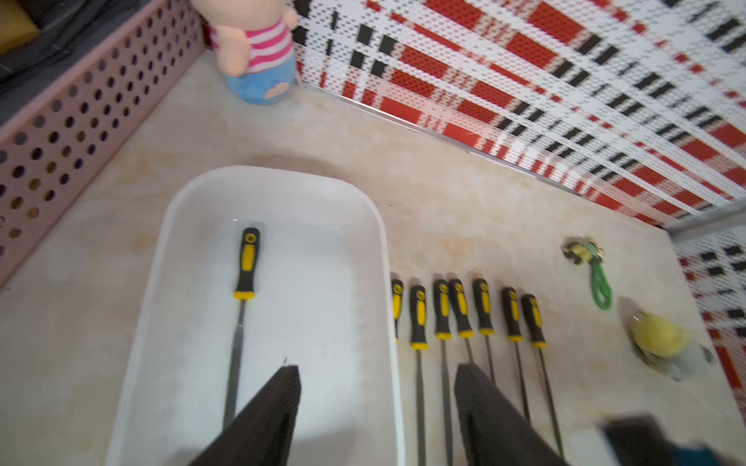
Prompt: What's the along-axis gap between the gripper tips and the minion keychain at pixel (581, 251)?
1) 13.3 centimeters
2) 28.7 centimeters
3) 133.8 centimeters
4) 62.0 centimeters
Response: 2

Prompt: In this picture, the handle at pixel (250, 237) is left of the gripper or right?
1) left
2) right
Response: 1

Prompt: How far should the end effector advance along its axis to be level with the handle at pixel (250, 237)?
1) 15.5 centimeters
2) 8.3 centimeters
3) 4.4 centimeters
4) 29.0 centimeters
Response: 1

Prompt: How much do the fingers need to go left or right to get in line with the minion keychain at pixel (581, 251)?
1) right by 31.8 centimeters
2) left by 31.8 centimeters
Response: 1

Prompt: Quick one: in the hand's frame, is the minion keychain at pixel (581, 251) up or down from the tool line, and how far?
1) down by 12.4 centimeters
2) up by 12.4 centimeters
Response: 1

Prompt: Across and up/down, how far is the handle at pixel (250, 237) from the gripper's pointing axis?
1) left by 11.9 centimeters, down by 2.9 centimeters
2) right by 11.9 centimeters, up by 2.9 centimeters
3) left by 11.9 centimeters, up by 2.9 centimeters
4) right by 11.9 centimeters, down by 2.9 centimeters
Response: 1

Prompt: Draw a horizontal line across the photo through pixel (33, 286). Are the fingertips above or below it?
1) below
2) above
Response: 1

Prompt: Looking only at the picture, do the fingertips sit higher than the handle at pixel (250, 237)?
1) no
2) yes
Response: 1

